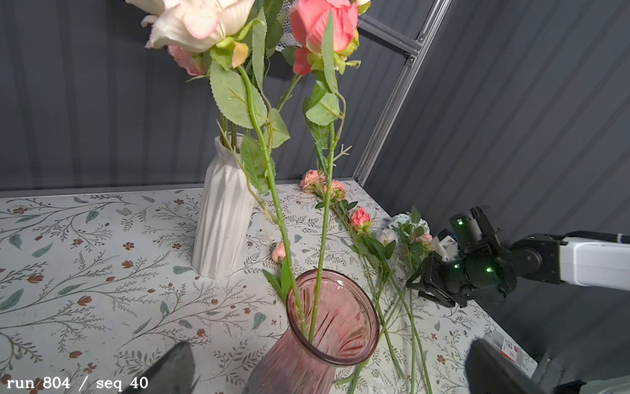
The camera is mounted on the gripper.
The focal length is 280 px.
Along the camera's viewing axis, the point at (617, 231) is 54.2 centimeters out.
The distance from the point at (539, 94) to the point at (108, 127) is 94.3 centimeters.
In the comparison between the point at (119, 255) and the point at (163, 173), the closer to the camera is the point at (119, 255).
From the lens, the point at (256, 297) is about 51.4 centimeters away.
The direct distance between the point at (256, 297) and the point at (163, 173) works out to 37.1 centimeters.
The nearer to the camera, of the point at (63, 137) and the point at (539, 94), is the point at (63, 137).
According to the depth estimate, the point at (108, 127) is 55.9 centimeters from the camera.
